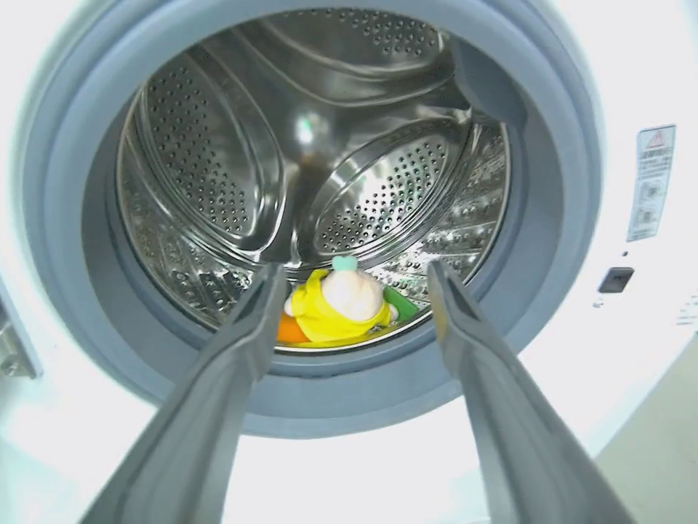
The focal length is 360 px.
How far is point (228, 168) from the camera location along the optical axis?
56.8 cm

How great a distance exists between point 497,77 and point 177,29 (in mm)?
173

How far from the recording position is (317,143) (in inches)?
21.66

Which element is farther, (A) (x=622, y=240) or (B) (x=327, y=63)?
(B) (x=327, y=63)

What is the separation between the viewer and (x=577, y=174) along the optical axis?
201mm

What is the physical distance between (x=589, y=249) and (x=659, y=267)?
63 millimetres

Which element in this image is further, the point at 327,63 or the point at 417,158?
the point at 417,158

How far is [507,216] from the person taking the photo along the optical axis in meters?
0.286

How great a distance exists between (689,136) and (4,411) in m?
0.474

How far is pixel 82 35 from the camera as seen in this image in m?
0.144

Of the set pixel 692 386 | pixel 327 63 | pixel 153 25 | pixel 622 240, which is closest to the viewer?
pixel 153 25

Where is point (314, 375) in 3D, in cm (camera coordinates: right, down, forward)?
(-3.5, 11.3, 35.7)

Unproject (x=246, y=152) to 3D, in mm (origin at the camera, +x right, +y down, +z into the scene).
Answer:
(-160, -170, 552)

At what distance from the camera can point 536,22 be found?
157mm

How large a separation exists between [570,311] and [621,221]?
0.262ft

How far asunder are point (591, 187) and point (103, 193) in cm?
28.8

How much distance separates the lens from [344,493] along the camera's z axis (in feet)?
1.139

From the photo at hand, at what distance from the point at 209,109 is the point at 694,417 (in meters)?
1.154

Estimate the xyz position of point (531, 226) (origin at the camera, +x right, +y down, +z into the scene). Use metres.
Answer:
(0.136, -0.026, 0.259)

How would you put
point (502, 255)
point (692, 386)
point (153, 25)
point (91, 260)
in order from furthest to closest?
point (692, 386) → point (502, 255) → point (91, 260) → point (153, 25)

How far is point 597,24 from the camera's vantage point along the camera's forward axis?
16.2 centimetres

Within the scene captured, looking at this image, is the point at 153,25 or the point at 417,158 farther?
the point at 417,158

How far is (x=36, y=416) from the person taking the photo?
0.250m
